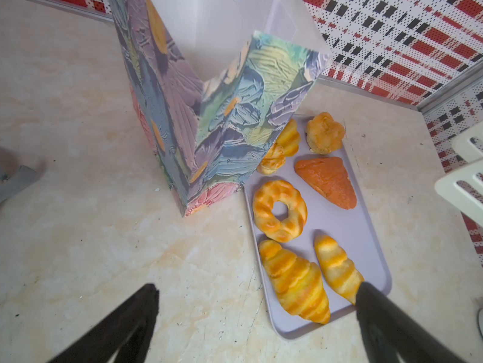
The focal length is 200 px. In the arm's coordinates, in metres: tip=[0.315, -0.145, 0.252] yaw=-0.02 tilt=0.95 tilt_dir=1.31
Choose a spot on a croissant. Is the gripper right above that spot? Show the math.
Croissant: pixel (293, 274)
Going straight down, the gripper lands at: (202, 288)
Gap right in the image ≈ 0.128 m
Gap up in the image ≈ 0.017 m
Image right, in the arm's axes = (cos(yaw), sin(yaw)) = (cos(-0.02), sin(-0.02)) = (1.000, -0.020)
Image up, in the arm's axes = (-sin(yaw), cos(yaw)) = (0.020, 1.000)
Move = gap right × image right + gap up × image up = 0.128 × (1.000, -0.020) + 0.017 × (0.020, 1.000) = (0.128, 0.014) m
Goal = tip + move = (0.315, -0.145) + (0.128, 0.014) = (0.443, -0.131) m
Length of the move = √(0.128² + 0.014²) = 0.129 m
Lined up (within 0.02 m)? 0.129 ≥ 0.02, so no
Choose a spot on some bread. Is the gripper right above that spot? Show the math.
Bread: pixel (323, 171)
Going straight down, the gripper lands at: (202, 288)
Gap right in the image ≈ 0.209 m
Gap up in the image ≈ 0.189 m
Image right, in the arm's axes = (cos(yaw), sin(yaw)) = (cos(-0.02), sin(-0.02)) = (1.000, -0.020)
Image up, in the arm's axes = (-sin(yaw), cos(yaw)) = (0.020, 1.000)
Move = gap right × image right + gap up × image up = 0.209 × (1.000, -0.020) + 0.189 × (0.020, 1.000) = (0.213, 0.185) m
Goal = tip + move = (0.315, -0.145) + (0.213, 0.185) = (0.528, 0.040) m
Length of the move = √(0.213² + 0.185²) = 0.282 m
Lined up (within 0.02 m)? 0.282 ≥ 0.02, so no
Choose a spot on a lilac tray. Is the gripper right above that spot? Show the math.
Lilac tray: pixel (347, 226)
Going straight down, the gripper lands at: (202, 288)
Gap right in the image ≈ 0.283 m
Gap up in the image ≈ 0.104 m
Image right, in the arm's axes = (cos(yaw), sin(yaw)) = (cos(-0.02), sin(-0.02)) = (1.000, -0.020)
Image up, in the arm's axes = (-sin(yaw), cos(yaw)) = (0.020, 1.000)
Move = gap right × image right + gap up × image up = 0.283 × (1.000, -0.020) + 0.104 × (0.020, 1.000) = (0.285, 0.098) m
Goal = tip + move = (0.315, -0.145) + (0.285, 0.098) = (0.600, -0.047) m
Length of the move = √(0.285² + 0.098²) = 0.301 m
Lined up (within 0.02 m)? 0.301 ≥ 0.02, so no
